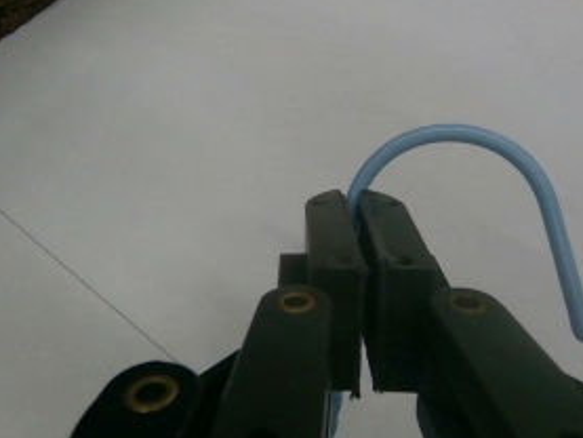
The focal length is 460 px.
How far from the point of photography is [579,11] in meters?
0.227

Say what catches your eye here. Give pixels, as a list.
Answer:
- curved hook (525, 165)

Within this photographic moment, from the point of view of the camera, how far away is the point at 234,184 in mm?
197

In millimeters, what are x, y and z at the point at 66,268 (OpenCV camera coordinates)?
(-89, 20, 185)

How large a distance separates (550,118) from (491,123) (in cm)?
2.7

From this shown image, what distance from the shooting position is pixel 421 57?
21.9 centimetres

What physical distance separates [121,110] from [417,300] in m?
0.184

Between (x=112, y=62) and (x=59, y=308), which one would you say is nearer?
(x=59, y=308)

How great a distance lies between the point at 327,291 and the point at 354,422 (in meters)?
0.102

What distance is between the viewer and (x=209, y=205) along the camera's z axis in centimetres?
19.3

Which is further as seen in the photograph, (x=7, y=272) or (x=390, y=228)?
(x=7, y=272)

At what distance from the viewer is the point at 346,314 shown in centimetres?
7.5

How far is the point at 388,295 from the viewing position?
0.243ft

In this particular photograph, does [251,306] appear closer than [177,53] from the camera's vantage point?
Yes

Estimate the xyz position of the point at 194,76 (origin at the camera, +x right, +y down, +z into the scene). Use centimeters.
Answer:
(-4.6, -6.9, 22.1)

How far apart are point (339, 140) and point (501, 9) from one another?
0.118 metres

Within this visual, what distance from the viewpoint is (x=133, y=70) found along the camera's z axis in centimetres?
22.3

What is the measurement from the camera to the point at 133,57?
22.7 cm
